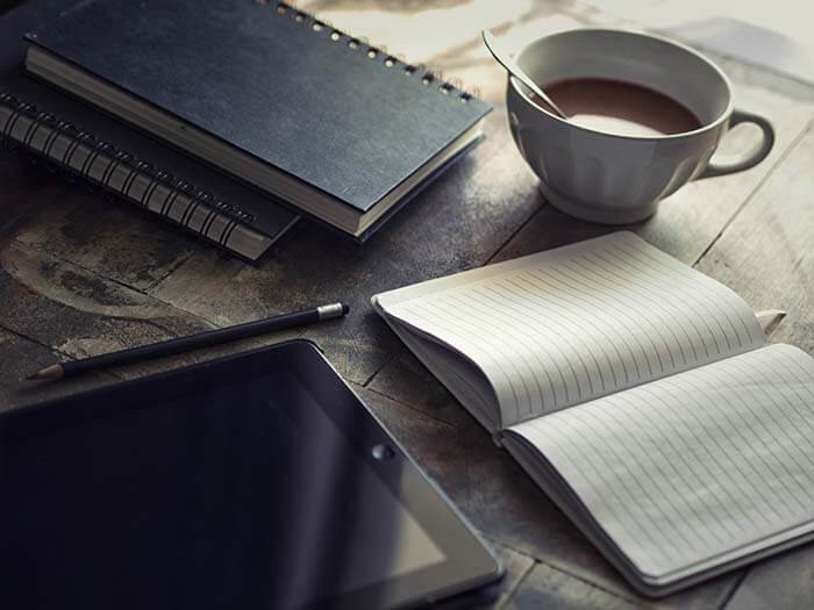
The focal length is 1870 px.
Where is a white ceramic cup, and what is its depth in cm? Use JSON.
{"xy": [613, 157], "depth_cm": 94.3}
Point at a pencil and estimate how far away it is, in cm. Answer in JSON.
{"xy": [191, 343], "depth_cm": 88.4}
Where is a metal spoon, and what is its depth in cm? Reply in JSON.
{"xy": [519, 72], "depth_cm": 97.3}
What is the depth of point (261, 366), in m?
0.856
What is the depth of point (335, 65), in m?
1.028
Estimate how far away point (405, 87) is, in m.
1.023
